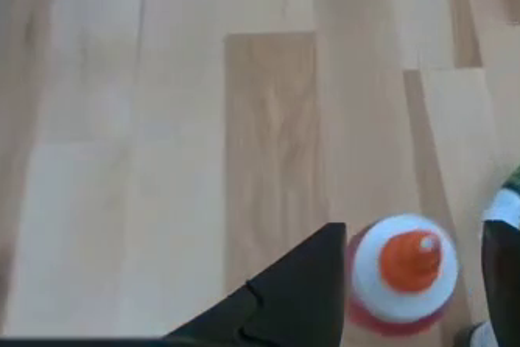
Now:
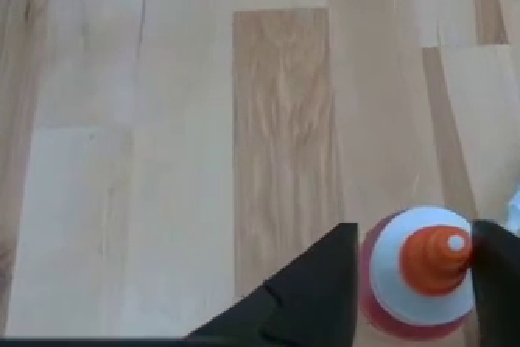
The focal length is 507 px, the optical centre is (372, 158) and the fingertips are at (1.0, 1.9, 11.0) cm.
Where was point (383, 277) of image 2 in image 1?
[364, 277]
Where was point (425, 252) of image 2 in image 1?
[402, 254]
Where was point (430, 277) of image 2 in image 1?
[406, 277]
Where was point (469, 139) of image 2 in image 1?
[446, 155]
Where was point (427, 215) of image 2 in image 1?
[406, 222]
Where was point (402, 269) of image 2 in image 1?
[381, 270]
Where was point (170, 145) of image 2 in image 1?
[165, 158]
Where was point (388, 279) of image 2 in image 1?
[368, 279]
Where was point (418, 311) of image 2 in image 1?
[395, 309]
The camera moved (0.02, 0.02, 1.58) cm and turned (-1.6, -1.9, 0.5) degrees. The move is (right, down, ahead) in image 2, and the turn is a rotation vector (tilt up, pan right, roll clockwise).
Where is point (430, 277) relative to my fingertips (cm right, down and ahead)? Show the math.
Same point in image 1: (406, 277)
Lens distortion: small
With the camera's turn undone = (406, 277) rotated by (1.6, 1.9, -0.5) degrees = (424, 262)
Shift in y = 262 − 277 = -15 px
Pixels from centre = 262 − 158 = 104 px
Depth = (focal length × move down − pixels from centre × move ahead) / shift = (507 × 0.02 − 104 × 1.58) / (-15) = (10.14 − 164.32) / (-15) = -154.18 / (-15) = 10.3 cm
Right of the camera = (x − centre x) × depth / focal length = (430 − 372) × 10.3 / 507 = 1.2 cm
Down from the camera = (y − centre y) × depth / focal length = (277 − 158) × 10.3 / 507 = 2.4 cm
From the fingertips = (right, down, depth) − fingertips = (1.2, 2.4, 10.3) − (1.0, 1.9, 11.0) = (0.2, 0.5, -0.7) cm
Between the fingers? yes
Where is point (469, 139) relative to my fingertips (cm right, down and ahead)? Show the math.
Same point in image 1: (446, 155)
Lens distortion: small
With the camera's turn undone = (446, 155) rotated by (1.6, 1.9, -0.5) degrees = (463, 140)
Shift in x = 463 − 469 = -6 px, too small to triangulate
Depth ≈ 23.0 cm
Right of the camera = (x − centre x) × depth / focal length = (469 − 372) × 23.0 / 507 = 4.4 cm
Down from the camera = (y − centre y) × depth / focal length = (139 − 158) × 23.0 / 507 = -0.9 cm
From the fingertips = (right, down, depth) − fingertips = (4.4, -0.9, 23.0) − (1.0, 1.9, 11.0) = (3.4, -2.8, 12.0) cm
Between the fingers? no
